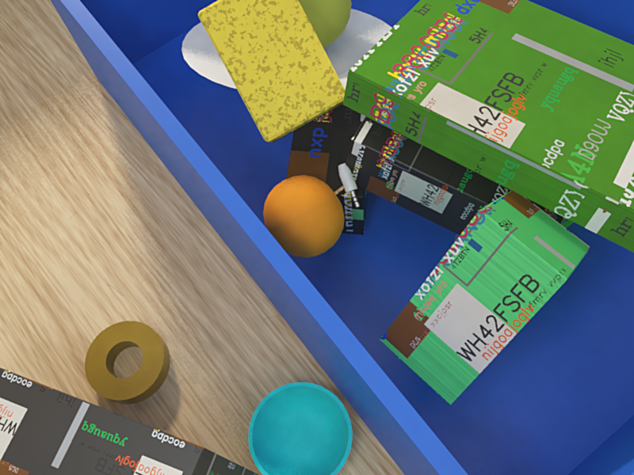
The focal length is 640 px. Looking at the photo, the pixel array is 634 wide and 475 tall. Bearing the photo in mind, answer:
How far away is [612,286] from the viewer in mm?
556

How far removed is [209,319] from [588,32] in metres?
0.394

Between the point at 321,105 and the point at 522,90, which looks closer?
the point at 522,90

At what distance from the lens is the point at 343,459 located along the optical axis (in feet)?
1.599

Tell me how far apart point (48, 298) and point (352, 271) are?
28.1 cm

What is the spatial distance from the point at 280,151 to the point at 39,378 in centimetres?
30.4

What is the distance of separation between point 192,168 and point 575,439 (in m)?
0.363

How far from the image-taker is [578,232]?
579 mm

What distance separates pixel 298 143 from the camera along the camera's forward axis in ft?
1.804

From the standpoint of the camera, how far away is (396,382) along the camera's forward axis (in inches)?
21.06

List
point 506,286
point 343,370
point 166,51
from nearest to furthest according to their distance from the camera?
point 506,286 < point 343,370 < point 166,51

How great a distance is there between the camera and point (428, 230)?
0.590m

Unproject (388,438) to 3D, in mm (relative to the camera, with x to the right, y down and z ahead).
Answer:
(50, 141, 449)

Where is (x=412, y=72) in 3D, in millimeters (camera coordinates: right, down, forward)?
(67, -116, 451)

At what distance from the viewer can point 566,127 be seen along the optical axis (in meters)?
0.433

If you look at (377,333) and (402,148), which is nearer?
(402,148)

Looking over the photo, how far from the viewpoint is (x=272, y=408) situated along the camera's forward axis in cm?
52.1
